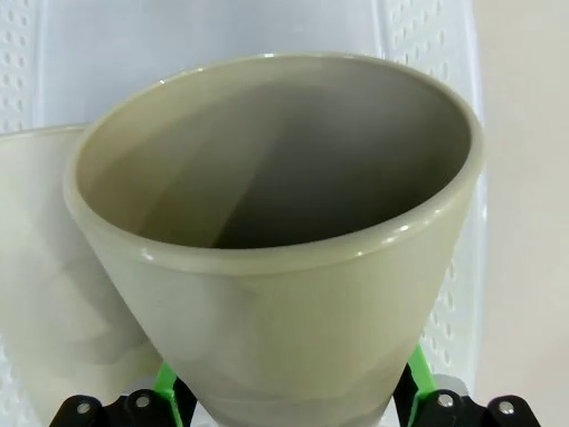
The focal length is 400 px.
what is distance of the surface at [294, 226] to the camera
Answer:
The depth is 13.6 centimetres.
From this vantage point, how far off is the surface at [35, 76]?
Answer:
Somewhere near 19.2 centimetres.
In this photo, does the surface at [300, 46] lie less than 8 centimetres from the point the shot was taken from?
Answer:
No.
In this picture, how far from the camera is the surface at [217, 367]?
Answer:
It's about 7.5 centimetres away.
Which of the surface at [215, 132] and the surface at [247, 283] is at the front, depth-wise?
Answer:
Should be the surface at [247, 283].
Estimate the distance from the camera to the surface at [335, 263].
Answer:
5.4 centimetres or so.
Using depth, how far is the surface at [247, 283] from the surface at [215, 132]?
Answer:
Somewhere around 7.1 centimetres.
